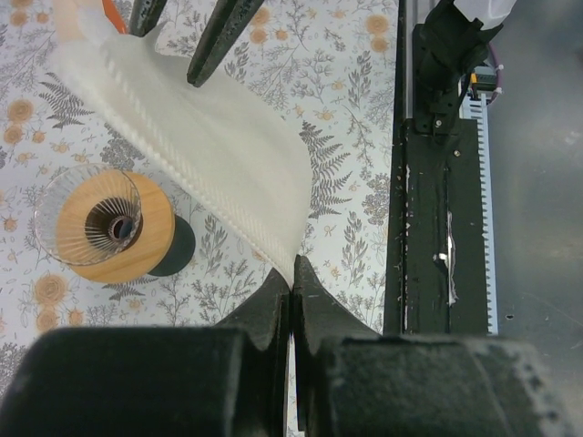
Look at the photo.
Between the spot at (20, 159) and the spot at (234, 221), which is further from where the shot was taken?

spot at (20, 159)

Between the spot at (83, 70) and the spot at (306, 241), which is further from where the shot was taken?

spot at (306, 241)

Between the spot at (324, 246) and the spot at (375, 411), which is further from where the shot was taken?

spot at (324, 246)

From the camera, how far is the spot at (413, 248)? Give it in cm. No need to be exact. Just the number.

51

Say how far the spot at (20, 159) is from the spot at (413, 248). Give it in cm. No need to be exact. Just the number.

60

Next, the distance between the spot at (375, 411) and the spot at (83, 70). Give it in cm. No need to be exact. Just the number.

9

